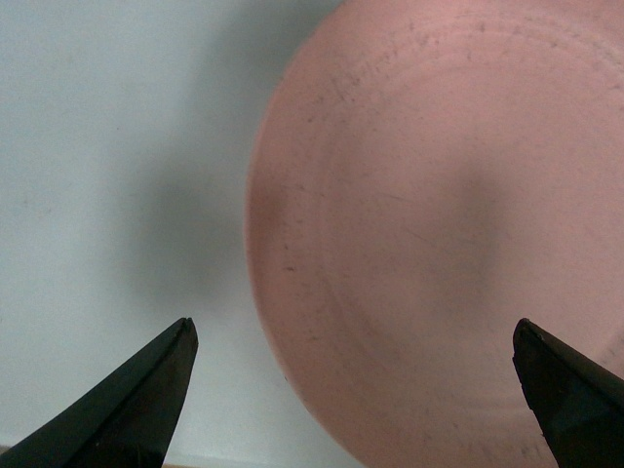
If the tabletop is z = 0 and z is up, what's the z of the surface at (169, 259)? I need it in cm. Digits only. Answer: 0.0
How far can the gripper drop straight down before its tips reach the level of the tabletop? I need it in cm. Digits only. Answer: 6.3
